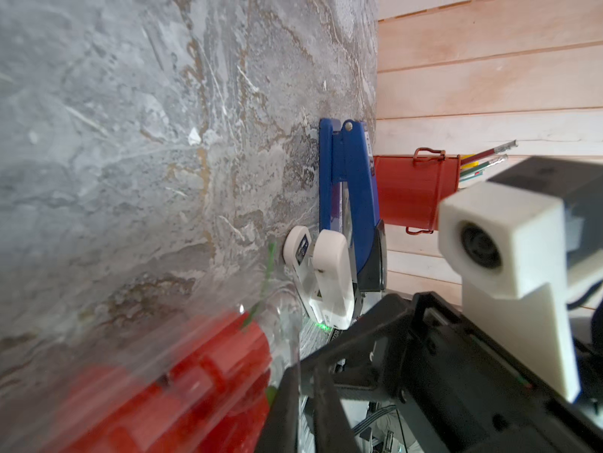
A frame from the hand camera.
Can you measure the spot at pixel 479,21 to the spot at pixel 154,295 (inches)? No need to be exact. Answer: 19
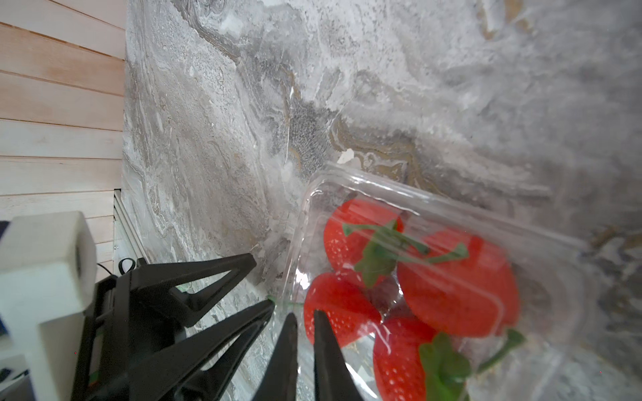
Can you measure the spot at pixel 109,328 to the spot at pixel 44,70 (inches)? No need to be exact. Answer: 20
